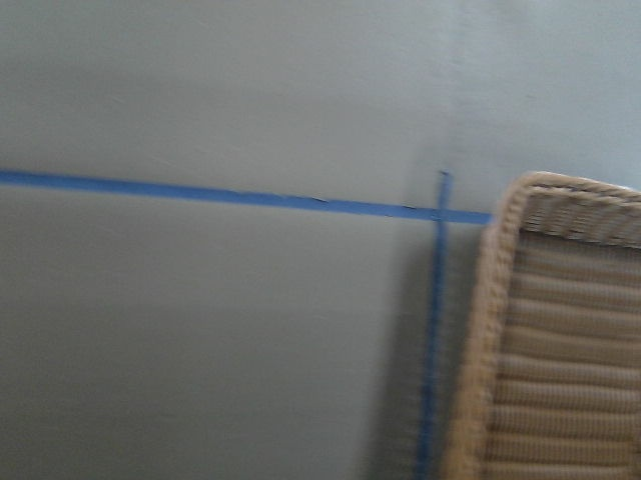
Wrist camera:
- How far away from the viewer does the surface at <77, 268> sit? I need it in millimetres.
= 312
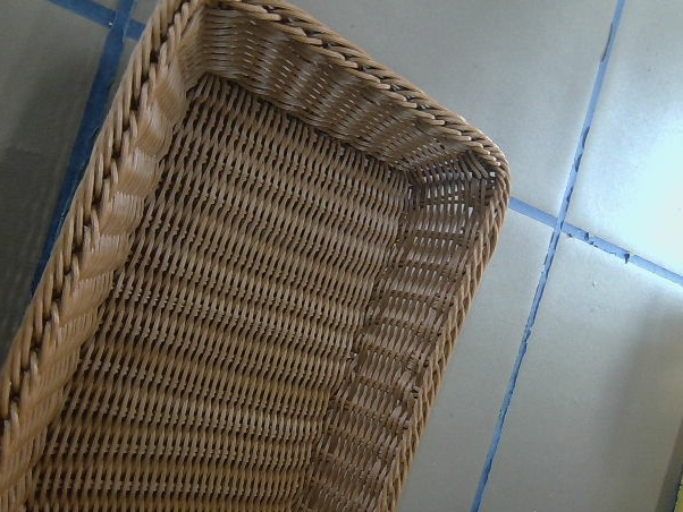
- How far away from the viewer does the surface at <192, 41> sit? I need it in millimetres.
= 259
